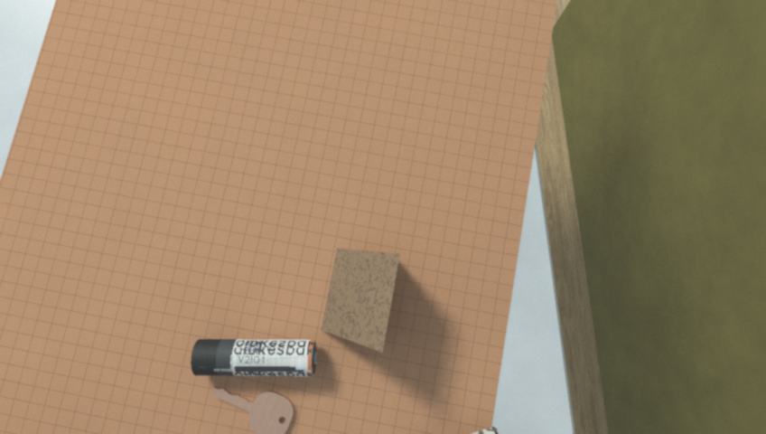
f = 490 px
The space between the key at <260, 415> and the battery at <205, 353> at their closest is 10 mm.
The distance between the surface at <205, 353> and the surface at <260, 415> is 51 mm.
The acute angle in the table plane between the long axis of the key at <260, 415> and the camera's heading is 65 deg.
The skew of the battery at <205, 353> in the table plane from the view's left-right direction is 0 deg.
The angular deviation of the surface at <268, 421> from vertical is 90 deg.
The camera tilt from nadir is 8 deg.
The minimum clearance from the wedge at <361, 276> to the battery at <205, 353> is 8 mm.
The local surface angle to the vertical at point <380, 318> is 37 deg.
